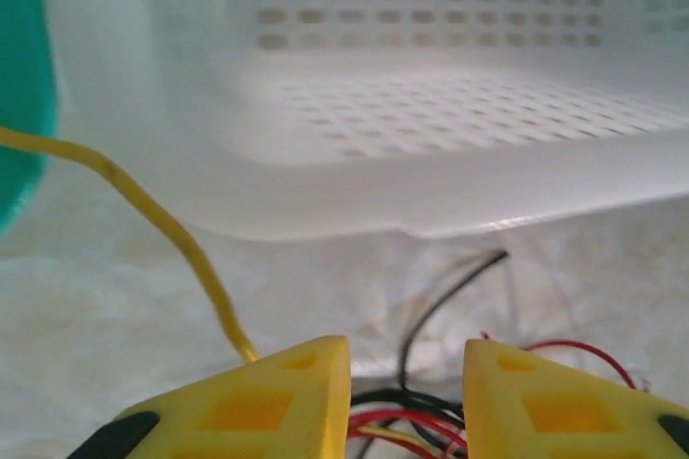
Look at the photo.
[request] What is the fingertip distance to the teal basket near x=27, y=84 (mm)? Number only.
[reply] 157
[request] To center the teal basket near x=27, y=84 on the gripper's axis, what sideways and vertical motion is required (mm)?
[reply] 125 left; 28 up
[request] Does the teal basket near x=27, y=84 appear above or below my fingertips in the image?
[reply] above
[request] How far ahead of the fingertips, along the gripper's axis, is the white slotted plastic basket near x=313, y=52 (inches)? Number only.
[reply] 5.1
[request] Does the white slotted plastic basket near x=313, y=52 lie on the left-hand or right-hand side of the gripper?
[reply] left
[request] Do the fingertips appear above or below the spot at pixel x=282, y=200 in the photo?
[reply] below
